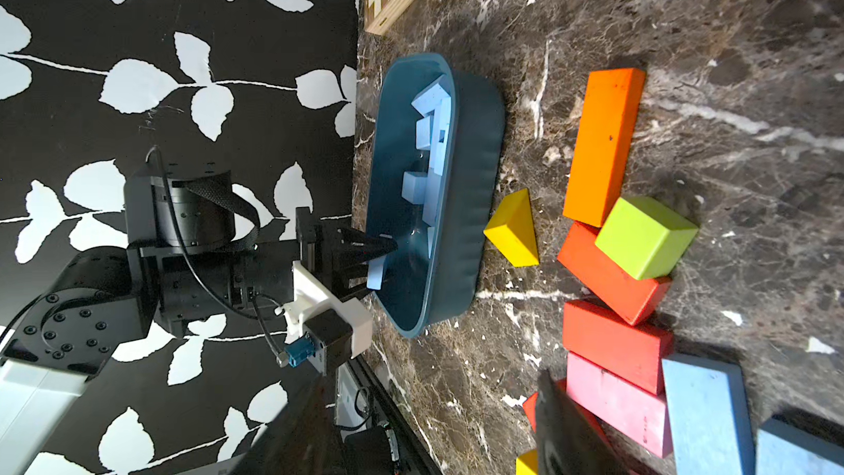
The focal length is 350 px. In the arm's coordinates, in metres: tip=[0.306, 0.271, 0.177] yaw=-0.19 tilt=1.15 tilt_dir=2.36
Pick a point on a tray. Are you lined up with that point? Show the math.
Tray: pixel (471, 173)
Where the gripper would land if lowered vertically: (721, 316)
Gap right in the image: about -0.152 m
Gap up in the image: about 0.079 m
Image right, in the arm's axes = (cos(yaw), sin(yaw)) = (cos(-0.19), sin(-0.19)) = (0.982, -0.189)
Image up, in the arm's axes = (-sin(yaw), cos(yaw)) = (0.189, 0.982)
Move = gap right * image right + gap up * image up = -0.152 * (0.982, -0.189) + 0.079 * (0.189, 0.982) = (-0.134, 0.106) m
New position = tip + move = (0.306, 0.271) + (-0.134, 0.106) = (0.172, 0.377) m
Distance to move = sqrt((-0.134)^2 + 0.106^2) = 0.171 m
Lined up (within 0.02 m)? 0.171 >= 0.02, so no
